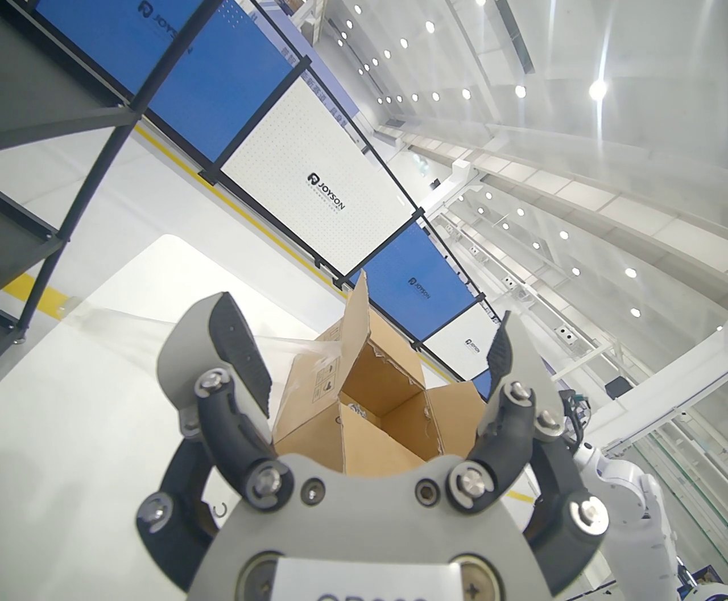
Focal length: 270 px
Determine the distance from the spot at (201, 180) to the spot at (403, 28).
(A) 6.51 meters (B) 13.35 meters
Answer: A
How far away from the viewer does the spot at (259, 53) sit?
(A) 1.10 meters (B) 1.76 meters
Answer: B
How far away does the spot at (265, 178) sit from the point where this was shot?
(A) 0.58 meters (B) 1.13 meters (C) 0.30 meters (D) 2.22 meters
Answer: D
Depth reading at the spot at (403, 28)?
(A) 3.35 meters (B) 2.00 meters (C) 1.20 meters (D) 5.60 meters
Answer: D
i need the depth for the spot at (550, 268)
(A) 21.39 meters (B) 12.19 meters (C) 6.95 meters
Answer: C
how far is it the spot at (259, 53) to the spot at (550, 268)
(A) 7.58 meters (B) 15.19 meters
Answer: A
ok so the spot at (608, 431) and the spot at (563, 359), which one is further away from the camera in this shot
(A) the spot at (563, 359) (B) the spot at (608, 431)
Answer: A
